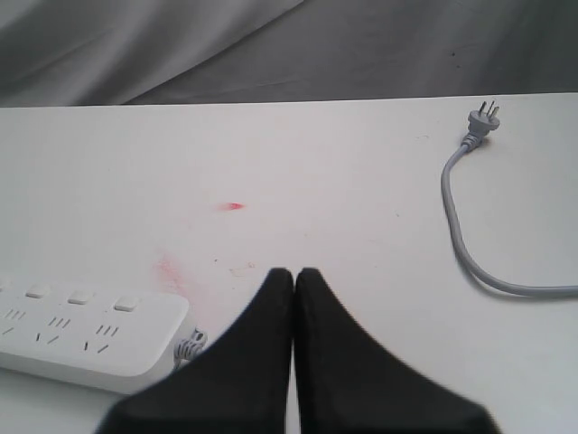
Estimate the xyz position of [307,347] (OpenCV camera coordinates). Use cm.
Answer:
(0.4, 2.8, 8.3)

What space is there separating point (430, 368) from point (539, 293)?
110 millimetres

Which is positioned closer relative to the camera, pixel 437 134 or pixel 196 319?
pixel 196 319

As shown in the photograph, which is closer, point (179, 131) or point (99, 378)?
point (99, 378)

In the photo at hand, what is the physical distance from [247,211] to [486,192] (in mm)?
246

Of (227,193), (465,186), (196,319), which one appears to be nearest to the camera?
(196,319)

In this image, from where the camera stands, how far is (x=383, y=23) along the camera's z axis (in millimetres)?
1142

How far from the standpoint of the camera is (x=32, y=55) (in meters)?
1.331

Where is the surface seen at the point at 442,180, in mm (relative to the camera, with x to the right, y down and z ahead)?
(164, -19, 477)

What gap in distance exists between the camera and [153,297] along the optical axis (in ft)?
1.109

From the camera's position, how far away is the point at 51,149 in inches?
26.32

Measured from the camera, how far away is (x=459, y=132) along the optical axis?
0.561 meters

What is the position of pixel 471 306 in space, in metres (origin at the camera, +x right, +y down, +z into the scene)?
(0.138, 0.081, 0.337)

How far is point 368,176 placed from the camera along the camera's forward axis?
0.503m

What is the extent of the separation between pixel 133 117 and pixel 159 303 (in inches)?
19.15

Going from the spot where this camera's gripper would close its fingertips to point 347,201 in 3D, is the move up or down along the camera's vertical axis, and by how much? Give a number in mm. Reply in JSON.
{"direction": "up", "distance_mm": 31}

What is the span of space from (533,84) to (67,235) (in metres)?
1.132

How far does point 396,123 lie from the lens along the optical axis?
1.984 feet

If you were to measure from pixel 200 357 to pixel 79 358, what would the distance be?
268 mm

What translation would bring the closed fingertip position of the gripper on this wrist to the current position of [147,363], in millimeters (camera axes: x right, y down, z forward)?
(-91, 72, 167)

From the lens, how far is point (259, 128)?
645 mm

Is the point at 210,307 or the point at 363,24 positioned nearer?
the point at 210,307

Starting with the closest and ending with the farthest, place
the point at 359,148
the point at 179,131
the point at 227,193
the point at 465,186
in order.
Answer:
the point at 465,186 → the point at 227,193 → the point at 359,148 → the point at 179,131

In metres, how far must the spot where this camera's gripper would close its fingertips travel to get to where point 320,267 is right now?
0.272

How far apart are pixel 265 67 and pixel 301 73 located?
10.1cm

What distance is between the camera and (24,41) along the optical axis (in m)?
1.301

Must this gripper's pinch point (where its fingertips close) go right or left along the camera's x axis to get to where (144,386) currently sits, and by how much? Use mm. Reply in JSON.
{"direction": "left", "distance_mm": 95}
